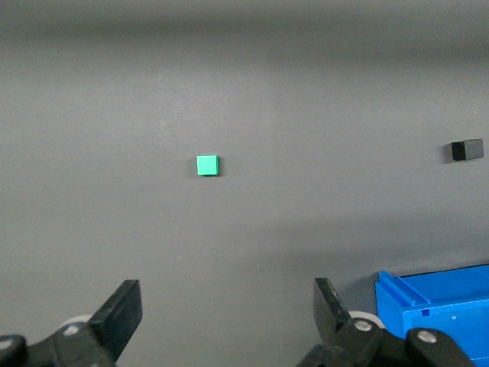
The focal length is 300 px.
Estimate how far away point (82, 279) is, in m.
0.602
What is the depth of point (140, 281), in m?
0.603
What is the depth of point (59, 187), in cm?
58.0
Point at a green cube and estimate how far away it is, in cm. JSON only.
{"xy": [208, 164], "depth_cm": 54.6}
